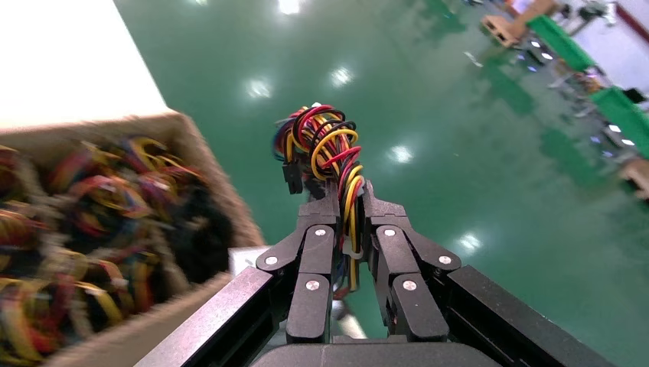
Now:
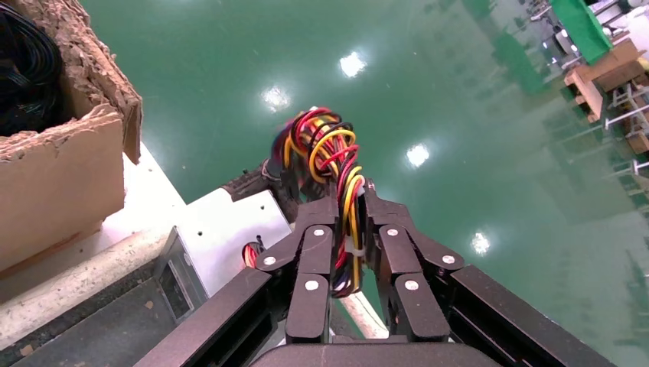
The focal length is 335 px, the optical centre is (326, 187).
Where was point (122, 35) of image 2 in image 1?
[216, 148]
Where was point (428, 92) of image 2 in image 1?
[471, 189]
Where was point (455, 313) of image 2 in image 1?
on the gripper
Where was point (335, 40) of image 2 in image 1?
[384, 145]
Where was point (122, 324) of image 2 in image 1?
out of view
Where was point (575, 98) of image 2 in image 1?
[636, 191]
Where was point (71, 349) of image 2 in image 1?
out of view
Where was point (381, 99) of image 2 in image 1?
[425, 196]
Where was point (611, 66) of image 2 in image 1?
out of view
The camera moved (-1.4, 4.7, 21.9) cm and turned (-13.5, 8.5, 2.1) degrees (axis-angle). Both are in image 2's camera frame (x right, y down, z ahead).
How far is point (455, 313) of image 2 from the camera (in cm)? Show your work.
In image 1: it moves with the camera, so can't triangulate
Estimated depth ≈ 9.4 cm
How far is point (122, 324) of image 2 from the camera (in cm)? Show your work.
In image 1: out of view, so can't triangulate
Estimated depth ≈ 33.2 cm
